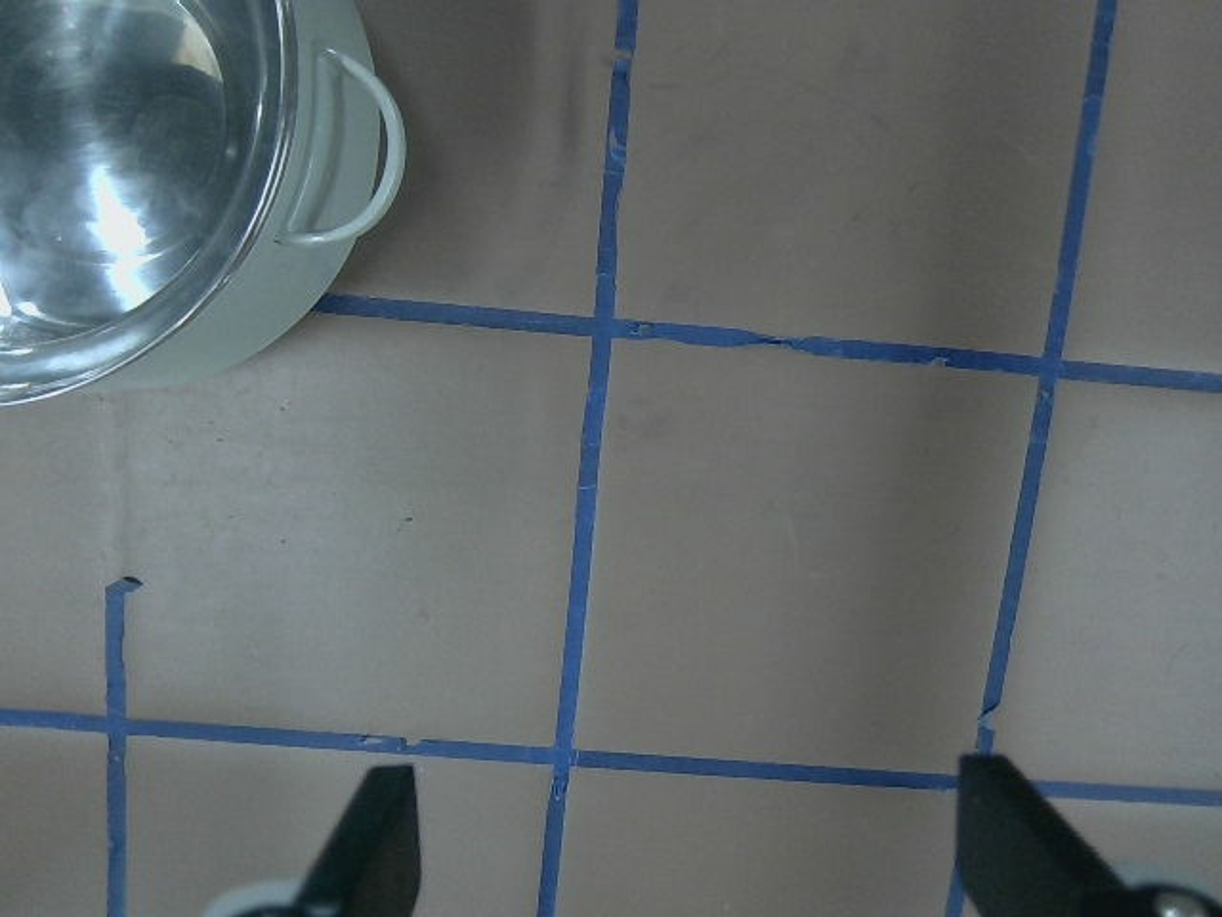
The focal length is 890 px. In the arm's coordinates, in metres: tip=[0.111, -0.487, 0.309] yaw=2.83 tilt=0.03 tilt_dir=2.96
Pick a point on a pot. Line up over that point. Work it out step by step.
Pot: at (188, 142)
Where the gripper would land: (620, 505)
Offset right in the image ≈ -0.189 m
Offset up in the image ≈ 0.176 m
Image right, in the arm's axes = (cos(yaw), sin(yaw)) = (cos(2.83), sin(2.83)) = (-0.952, 0.307)
Image up, in the arm's axes = (-sin(yaw), cos(yaw)) = (-0.307, -0.952)
Move = offset right * image right + offset up * image up = -0.189 * (-0.952, 0.307) + 0.176 * (-0.307, -0.952) = (0.126, -0.226) m
Goal = tip + move = (0.111, -0.487) + (0.126, -0.226) = (0.237, -0.713) m
Length of the move = sqrt(0.126^2 + (-0.226)^2) = 0.259 m
Lined up before the move (within 0.02 m)? 0.259 >= 0.02, so no
